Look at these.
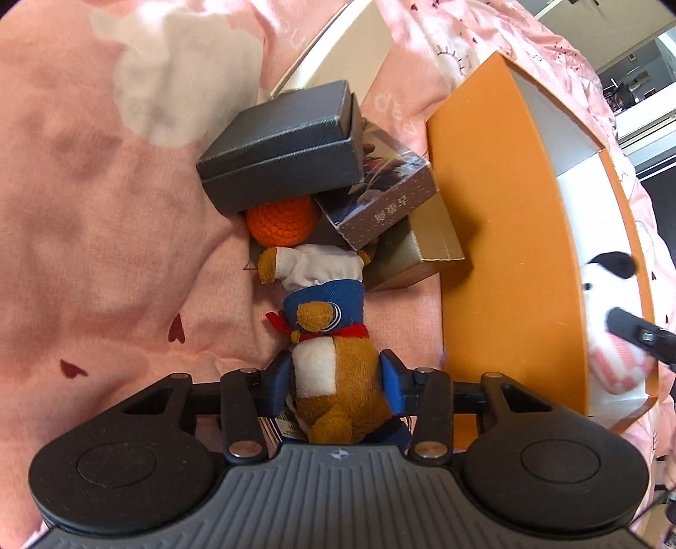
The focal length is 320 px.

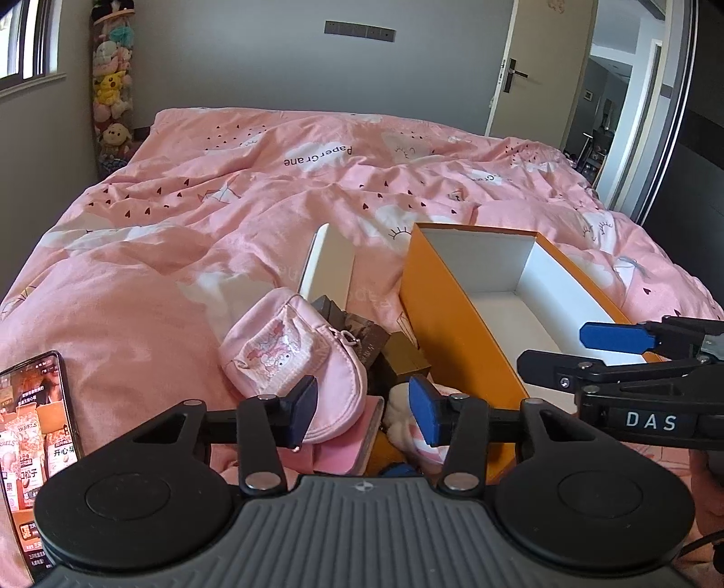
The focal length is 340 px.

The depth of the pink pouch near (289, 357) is 249 mm.
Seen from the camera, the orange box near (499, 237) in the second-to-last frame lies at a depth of 188 mm.
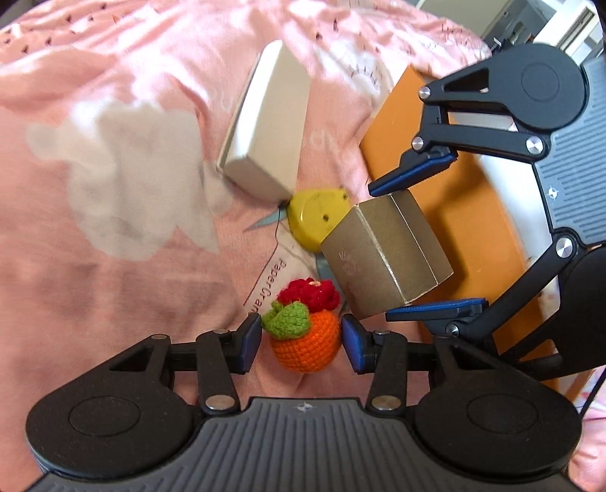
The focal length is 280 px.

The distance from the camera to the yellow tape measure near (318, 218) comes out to 233 mm.
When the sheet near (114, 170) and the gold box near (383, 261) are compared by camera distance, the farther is the gold box.
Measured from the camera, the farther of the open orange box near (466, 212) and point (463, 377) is the open orange box near (466, 212).
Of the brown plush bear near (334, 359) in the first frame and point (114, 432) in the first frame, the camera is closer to point (114, 432) in the first frame.
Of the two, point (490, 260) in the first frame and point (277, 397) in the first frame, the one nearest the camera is point (277, 397) in the first frame.
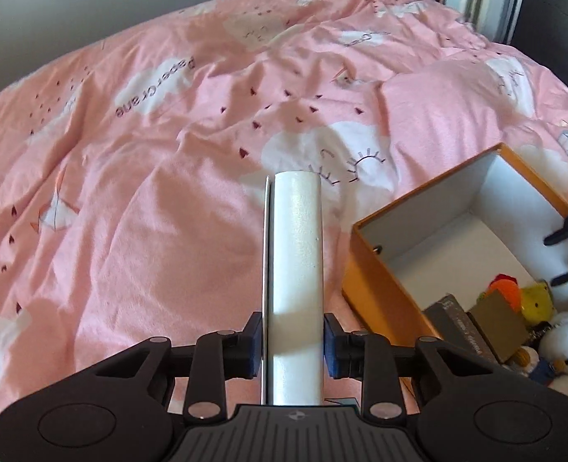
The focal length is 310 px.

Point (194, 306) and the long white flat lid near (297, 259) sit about 145 mm from each other.
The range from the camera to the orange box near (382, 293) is 219 mm.
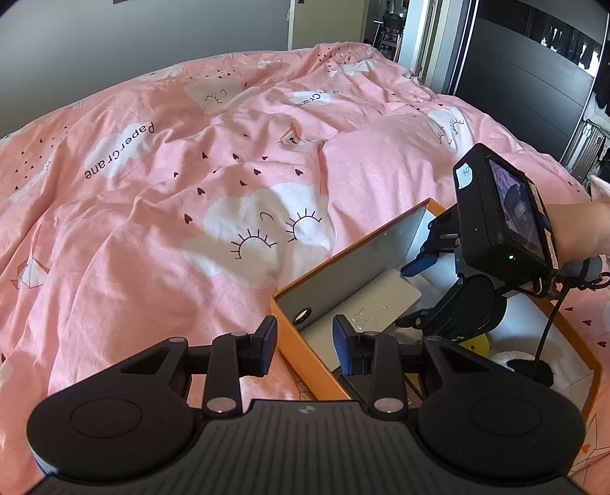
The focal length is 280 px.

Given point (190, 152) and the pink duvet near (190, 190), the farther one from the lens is point (190, 152).
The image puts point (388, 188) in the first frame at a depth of 147 mm.
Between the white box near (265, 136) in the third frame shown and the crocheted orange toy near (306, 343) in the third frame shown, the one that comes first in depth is the crocheted orange toy.
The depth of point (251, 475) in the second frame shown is 62 mm.
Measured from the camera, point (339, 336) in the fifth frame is 128 mm away.
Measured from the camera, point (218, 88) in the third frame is 199 mm away.
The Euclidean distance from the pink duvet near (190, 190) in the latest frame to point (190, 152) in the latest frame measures 138 mm.
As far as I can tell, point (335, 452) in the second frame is 231 mm from the camera.
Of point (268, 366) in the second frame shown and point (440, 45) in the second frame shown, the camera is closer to point (268, 366) in the second frame shown.
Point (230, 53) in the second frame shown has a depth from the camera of 1478 mm.
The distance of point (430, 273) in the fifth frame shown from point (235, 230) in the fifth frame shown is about 260 mm.
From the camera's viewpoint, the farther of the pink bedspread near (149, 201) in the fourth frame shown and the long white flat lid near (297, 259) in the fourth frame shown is the pink bedspread.
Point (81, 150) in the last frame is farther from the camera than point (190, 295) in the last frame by 133 mm.
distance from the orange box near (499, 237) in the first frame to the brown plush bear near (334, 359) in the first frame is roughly 135 mm
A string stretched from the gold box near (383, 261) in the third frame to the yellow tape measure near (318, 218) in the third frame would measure 95 mm.
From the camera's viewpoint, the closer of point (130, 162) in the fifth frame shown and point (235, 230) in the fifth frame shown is point (235, 230) in the fifth frame shown.
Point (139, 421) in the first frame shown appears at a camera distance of 61 mm.
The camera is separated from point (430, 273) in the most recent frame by 349 mm.
